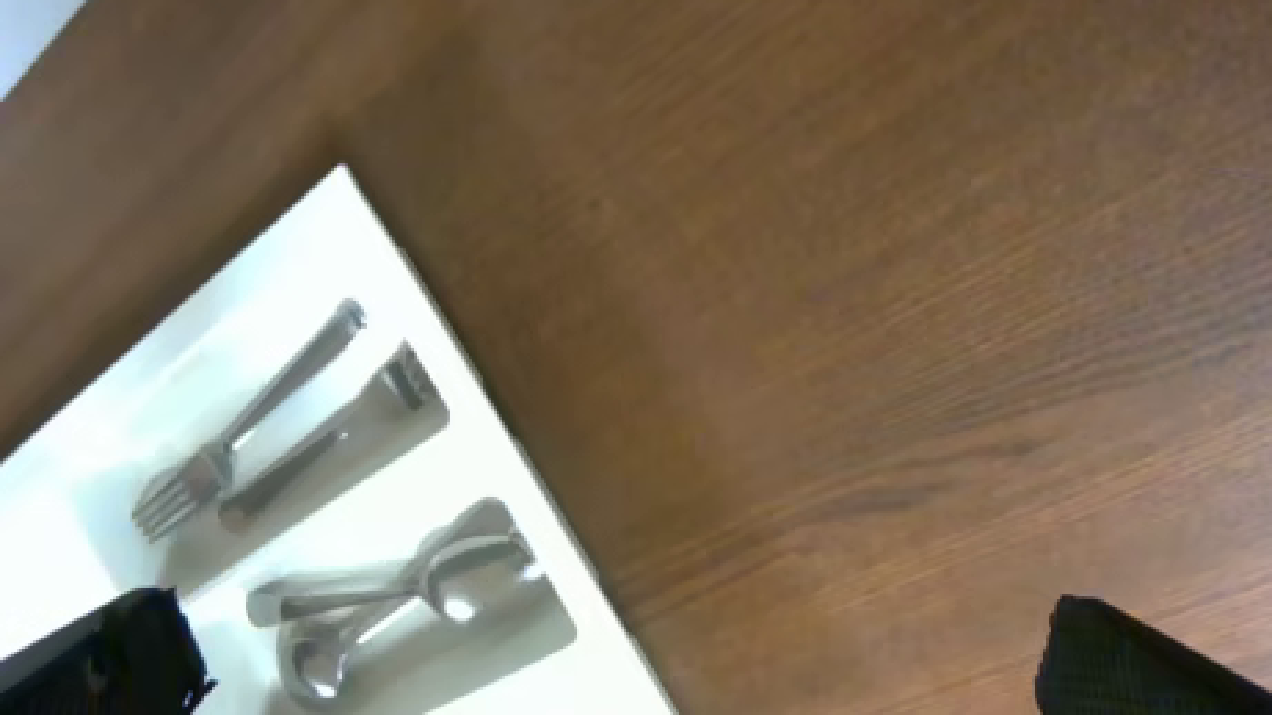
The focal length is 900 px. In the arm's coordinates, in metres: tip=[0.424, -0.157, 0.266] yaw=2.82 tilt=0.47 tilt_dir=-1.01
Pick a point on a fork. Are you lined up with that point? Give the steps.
Fork: at (197, 478)
Going straight down, the gripper lands at: (871, 312)
Gap right in the image ≈ -0.343 m
Gap up in the image ≈ -0.109 m
Image right, in the arm's axes = (cos(yaw), sin(yaw)) = (cos(2.82), sin(2.82)) = (-0.949, 0.316)
Image up, in the arm's axes = (-sin(yaw), cos(yaw)) = (-0.316, -0.949)
Move = gap right * image right + gap up * image up = -0.343 * (-0.949, 0.316) + (-0.109) * (-0.316, -0.949) = (0.360, -0.005) m
New position = tip + move = (0.424, -0.157) + (0.360, -0.005) = (0.784, -0.162) m
Distance to move = sqrt(0.360^2 + (-0.005)^2) = 0.360 m
Lined up (within 0.02 m)? 0.360 >= 0.02, so no
